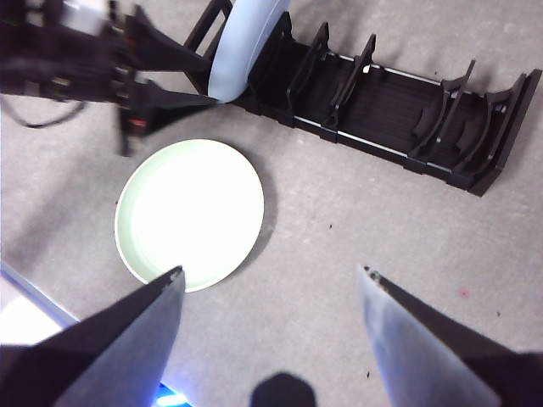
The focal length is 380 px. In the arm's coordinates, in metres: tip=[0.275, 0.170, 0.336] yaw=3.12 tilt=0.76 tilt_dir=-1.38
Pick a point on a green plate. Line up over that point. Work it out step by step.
Green plate: pixel (191, 213)
Spot straight below the gripper: (332, 328)
Gap right in the image ≈ -0.179 m
Gap up in the image ≈ 0.145 m
Image right, in the arm's axes = (cos(yaw), sin(yaw)) = (cos(3.12), sin(3.12)) = (-1.000, 0.022)
Image up, in the arm's axes = (-sin(yaw), cos(yaw)) = (-0.022, -1.000)
Move = gap right × image right + gap up × image up = -0.179 × (-1.000, 0.022) + 0.145 × (-0.022, -1.000) = (0.176, -0.149) m
Target = tip + move = (0.275, 0.170) + (0.176, -0.149) = (0.451, 0.021) m
Distance to move = √(0.176² + (-0.149)²) = 0.231 m
Lined up to begin with (within 0.02 m)? 0.231 ≥ 0.02, so no
